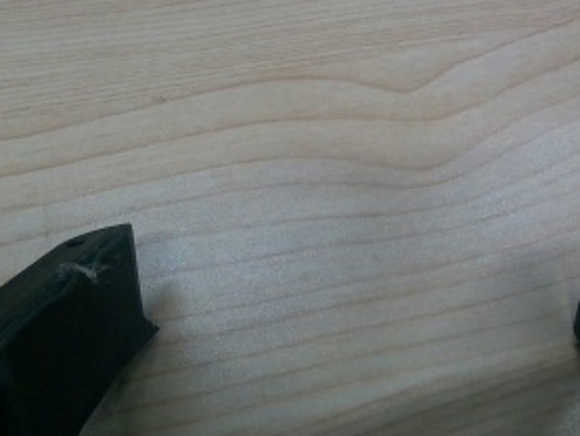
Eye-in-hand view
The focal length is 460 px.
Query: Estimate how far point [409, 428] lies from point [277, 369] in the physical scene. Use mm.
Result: 29 mm
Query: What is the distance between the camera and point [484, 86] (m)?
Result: 0.123 m
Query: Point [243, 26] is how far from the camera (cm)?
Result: 13.8 cm
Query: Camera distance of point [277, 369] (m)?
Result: 0.093 m
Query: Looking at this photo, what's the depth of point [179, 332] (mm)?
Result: 98 mm
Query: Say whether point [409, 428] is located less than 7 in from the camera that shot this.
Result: yes
